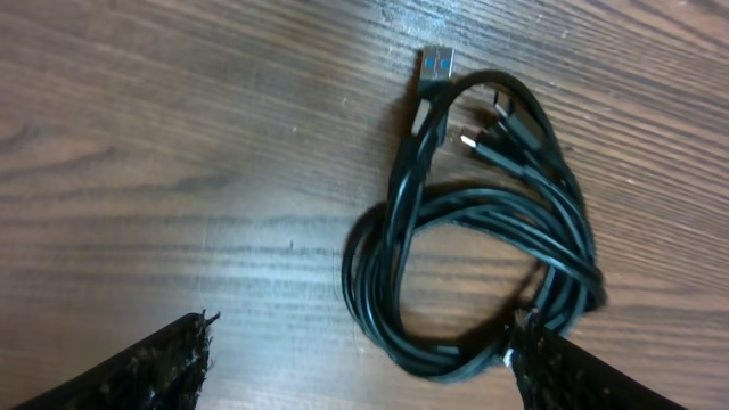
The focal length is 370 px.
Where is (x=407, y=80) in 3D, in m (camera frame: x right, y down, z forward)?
(0.017, -0.053, 0.155)

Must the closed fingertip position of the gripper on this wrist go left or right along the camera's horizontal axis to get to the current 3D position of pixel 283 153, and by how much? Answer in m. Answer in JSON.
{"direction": "left", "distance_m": 0.036}

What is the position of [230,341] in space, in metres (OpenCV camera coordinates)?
(-0.073, 0.073, 0.199)

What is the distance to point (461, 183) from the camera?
0.174 meters

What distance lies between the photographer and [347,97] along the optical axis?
0.514ft

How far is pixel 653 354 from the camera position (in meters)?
0.220

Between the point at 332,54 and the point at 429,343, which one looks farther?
the point at 429,343

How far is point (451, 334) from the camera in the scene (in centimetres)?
20.6

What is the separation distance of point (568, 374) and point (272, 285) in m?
0.145

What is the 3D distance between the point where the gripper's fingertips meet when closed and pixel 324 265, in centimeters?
9.2

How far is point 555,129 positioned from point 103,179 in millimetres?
204

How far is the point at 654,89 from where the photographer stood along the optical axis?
16.2cm

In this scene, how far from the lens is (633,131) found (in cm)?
16.9

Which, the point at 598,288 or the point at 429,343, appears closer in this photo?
the point at 598,288

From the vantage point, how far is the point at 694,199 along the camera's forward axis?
183 millimetres

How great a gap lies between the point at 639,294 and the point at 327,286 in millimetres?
172

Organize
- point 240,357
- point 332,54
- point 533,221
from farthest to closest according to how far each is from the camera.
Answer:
point 240,357, point 533,221, point 332,54

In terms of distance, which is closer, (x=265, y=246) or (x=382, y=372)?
(x=265, y=246)

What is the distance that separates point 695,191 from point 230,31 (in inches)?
9.00

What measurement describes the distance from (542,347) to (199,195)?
0.149m

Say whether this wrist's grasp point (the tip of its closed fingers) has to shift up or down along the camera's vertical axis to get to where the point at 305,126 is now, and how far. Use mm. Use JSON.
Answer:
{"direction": "up", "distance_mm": 68}

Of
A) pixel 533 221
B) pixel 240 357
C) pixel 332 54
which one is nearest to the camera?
pixel 332 54

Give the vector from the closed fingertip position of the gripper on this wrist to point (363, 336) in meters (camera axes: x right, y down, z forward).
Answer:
(0.000, 0.038, 0.107)

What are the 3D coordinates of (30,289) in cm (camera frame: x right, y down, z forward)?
(-16.6, 4.2, 18.1)

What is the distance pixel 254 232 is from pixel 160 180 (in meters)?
0.048

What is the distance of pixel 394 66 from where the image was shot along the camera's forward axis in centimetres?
15.3

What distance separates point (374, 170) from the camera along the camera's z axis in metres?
0.169
